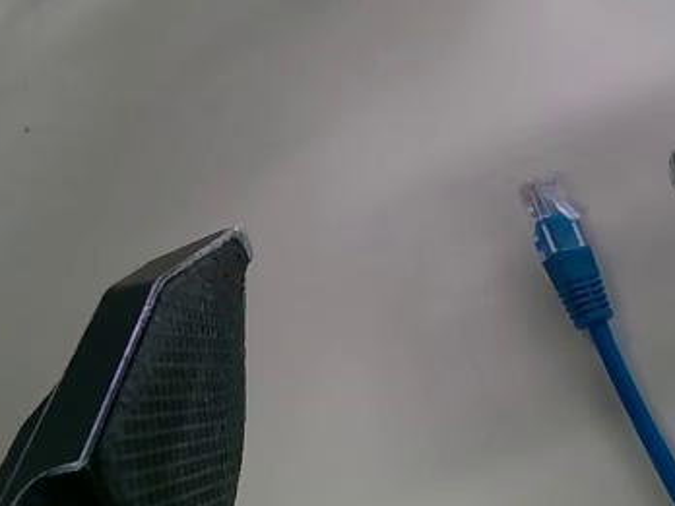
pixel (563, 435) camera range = 0.185m.
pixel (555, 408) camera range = 0.188m.
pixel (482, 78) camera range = 0.228m.
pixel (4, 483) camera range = 0.065m.
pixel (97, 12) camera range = 0.282m.
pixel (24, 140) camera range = 0.268m.
